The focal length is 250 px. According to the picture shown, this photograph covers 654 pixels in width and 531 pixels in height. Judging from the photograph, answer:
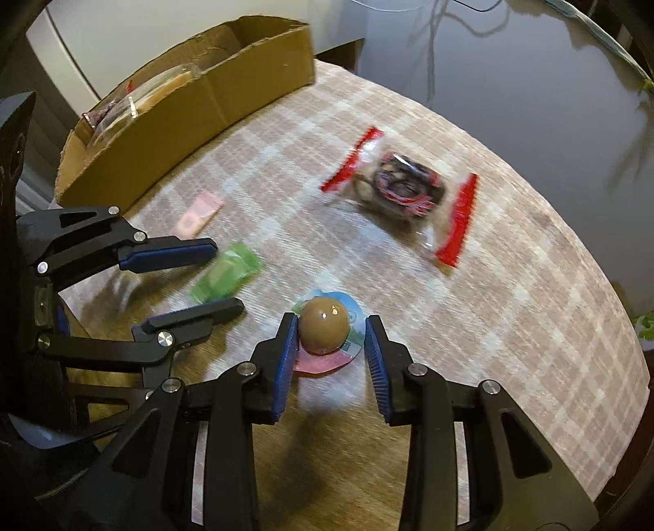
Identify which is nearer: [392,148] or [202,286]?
[202,286]

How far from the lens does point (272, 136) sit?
178 mm

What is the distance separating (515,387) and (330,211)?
162 millimetres

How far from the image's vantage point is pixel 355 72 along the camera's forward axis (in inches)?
24.48

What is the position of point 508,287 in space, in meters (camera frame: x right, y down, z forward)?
(0.113, 0.019, 0.128)

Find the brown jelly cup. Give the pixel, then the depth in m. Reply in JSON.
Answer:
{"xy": [323, 329], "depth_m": 0.113}

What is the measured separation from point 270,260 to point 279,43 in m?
0.17

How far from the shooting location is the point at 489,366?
11.3 cm

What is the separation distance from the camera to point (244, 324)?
5.17 inches

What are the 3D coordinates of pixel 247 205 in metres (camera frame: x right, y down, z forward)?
(-0.053, -0.035, 0.157)

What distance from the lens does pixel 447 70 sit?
420mm

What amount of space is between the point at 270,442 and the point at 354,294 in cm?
9.6

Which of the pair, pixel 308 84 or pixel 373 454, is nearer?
pixel 373 454

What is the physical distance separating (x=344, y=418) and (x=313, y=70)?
27.4 centimetres

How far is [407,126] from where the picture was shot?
175 mm

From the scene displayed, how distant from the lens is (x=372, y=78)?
24.05 inches

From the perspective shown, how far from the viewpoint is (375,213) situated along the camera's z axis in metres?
0.15

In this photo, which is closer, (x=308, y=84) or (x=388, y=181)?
(x=388, y=181)
